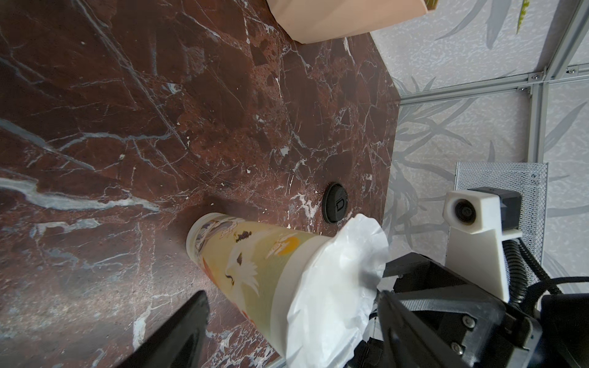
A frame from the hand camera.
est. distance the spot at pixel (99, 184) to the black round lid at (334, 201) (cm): 37
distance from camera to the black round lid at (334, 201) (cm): 44
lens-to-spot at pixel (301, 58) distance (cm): 35
